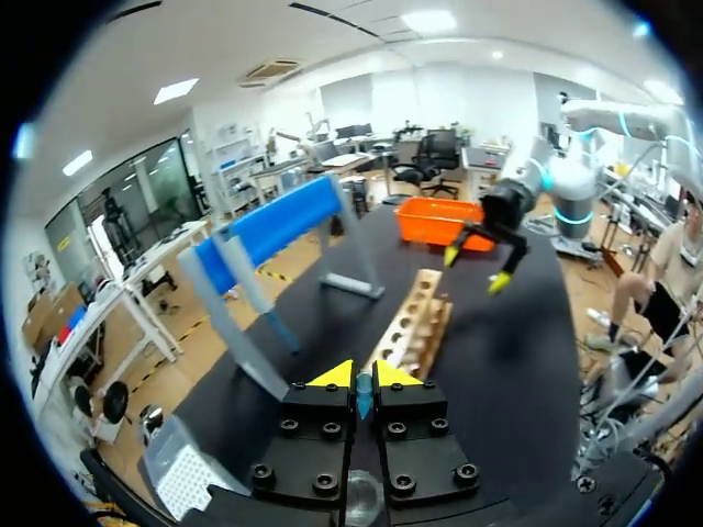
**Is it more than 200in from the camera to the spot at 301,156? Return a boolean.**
false

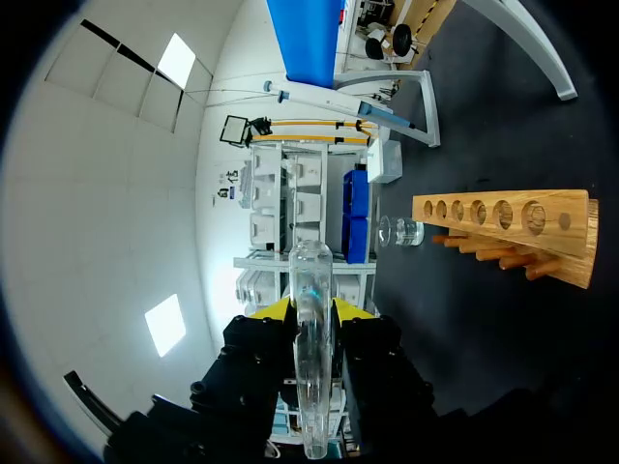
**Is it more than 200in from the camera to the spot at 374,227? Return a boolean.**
false

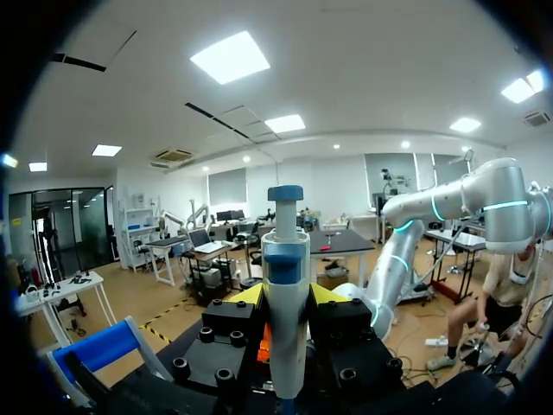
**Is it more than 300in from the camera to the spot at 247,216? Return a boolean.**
false

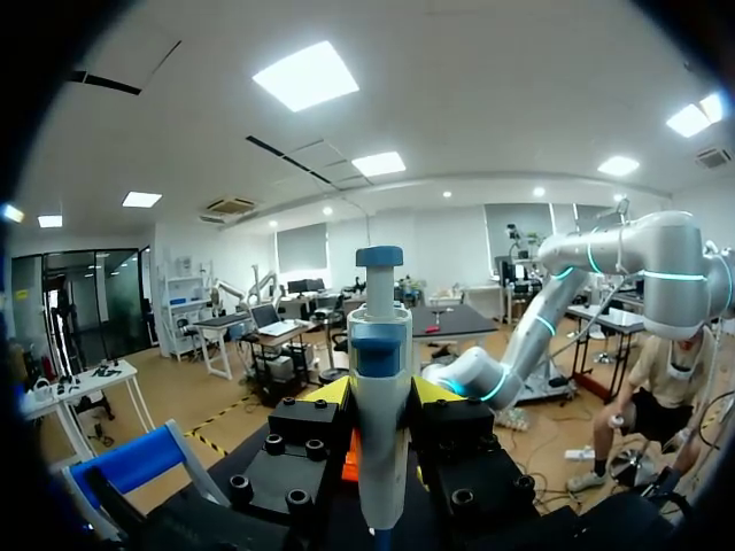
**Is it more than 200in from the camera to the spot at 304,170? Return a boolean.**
false

